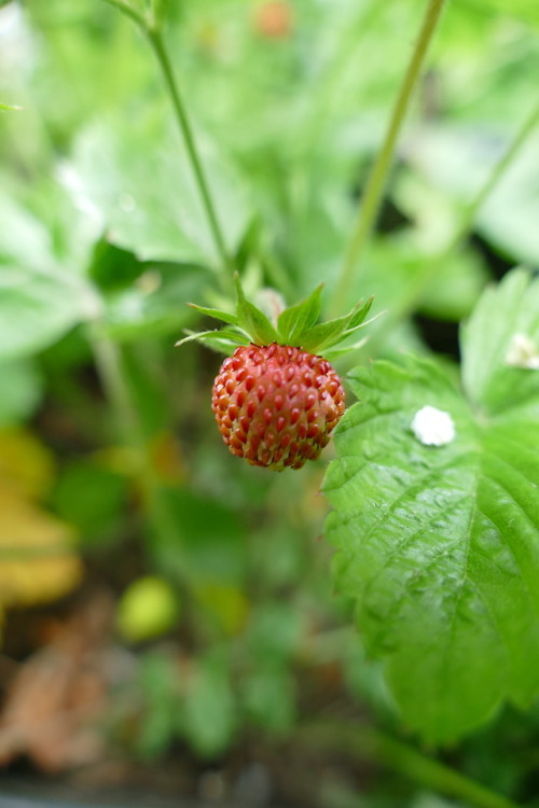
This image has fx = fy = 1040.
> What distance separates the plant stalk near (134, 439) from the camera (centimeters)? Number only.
14.4
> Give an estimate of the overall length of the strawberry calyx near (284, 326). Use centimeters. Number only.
1.6
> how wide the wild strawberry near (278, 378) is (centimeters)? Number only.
1.3
